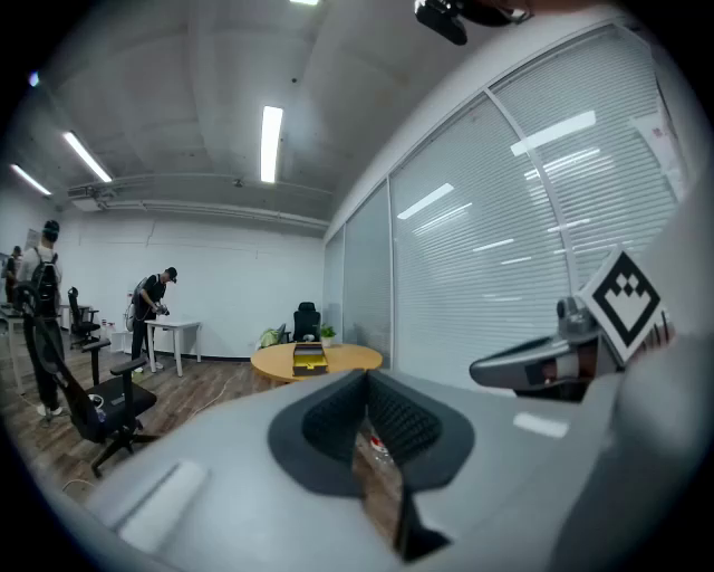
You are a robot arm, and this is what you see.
How far does the blinds seen at (502,245) lie from the point of view of this shot?
Approx. 63.6 cm

Between the spot at (510,327) and the spot at (327,229), what's closest to the camera?
The spot at (510,327)

How far is the spot at (407,322) from me, looking through this camera?
Approx. 117.6 cm

I need to know which is nearer the camera, the spot at (281,148) or the spot at (409,273).
The spot at (409,273)

What is the depth value of the spot at (339,303)?
Approx. 240.2 cm

please estimate depth for the spot at (441,356)
Approx. 89.6 cm

